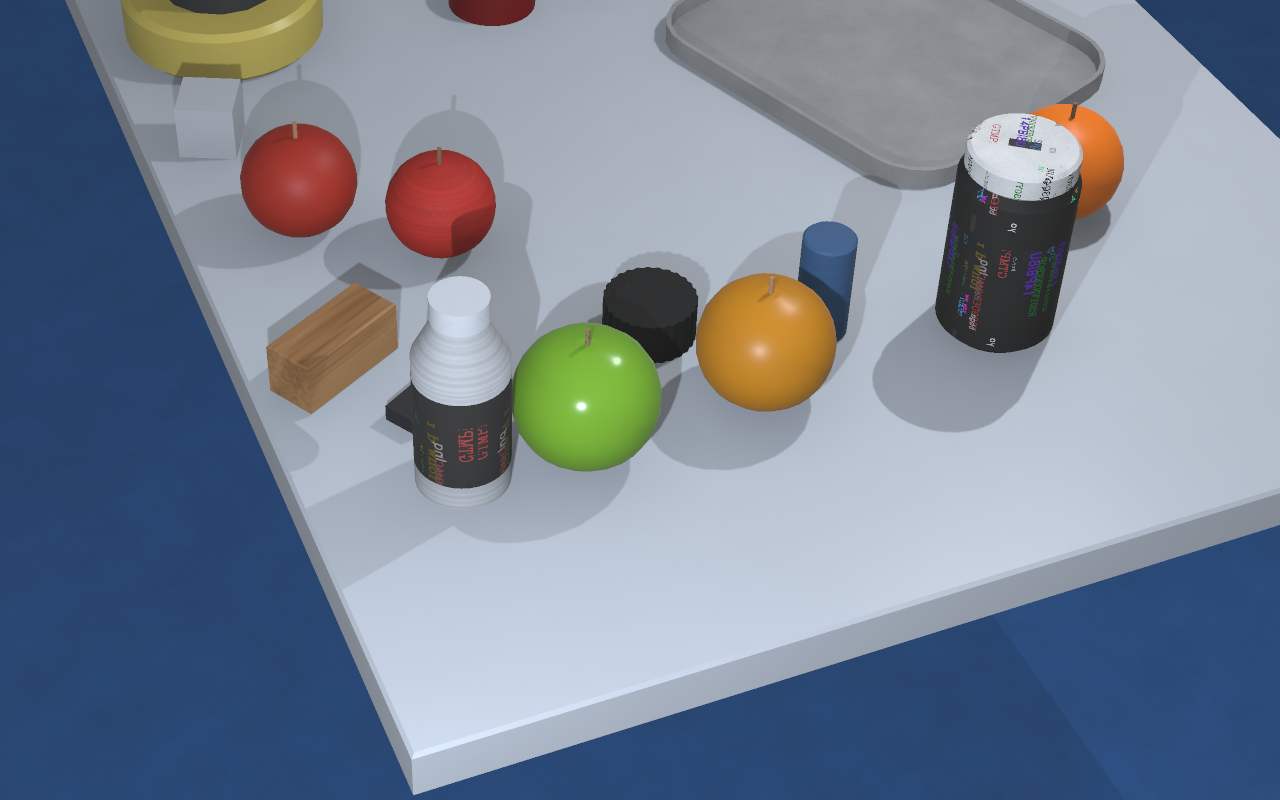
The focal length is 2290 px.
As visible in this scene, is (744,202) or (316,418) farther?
(744,202)

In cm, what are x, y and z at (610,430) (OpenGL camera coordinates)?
(-1.5, -1.5, -113.0)

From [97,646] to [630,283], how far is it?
3.297 feet

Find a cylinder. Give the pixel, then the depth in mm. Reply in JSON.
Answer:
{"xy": [830, 267], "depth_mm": 1214}

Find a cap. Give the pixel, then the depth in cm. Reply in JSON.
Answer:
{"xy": [653, 310], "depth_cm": 122.9}

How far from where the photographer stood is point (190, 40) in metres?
1.390

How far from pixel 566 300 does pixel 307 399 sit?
6.51 inches

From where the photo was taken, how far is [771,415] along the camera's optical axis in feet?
3.966

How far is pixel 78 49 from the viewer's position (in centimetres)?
277.1

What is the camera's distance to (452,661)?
1076 mm

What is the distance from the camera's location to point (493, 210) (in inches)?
50.40

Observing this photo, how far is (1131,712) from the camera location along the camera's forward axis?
2.063 meters

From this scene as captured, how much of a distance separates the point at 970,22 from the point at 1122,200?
7.70 inches

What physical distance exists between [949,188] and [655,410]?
307mm

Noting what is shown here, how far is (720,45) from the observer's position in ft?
4.784

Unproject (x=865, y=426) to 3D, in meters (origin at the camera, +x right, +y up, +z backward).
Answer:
(0.119, -0.014, -1.205)

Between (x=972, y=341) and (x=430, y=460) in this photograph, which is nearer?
(x=430, y=460)

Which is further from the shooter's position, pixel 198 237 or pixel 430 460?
pixel 198 237

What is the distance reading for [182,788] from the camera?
6.437 feet
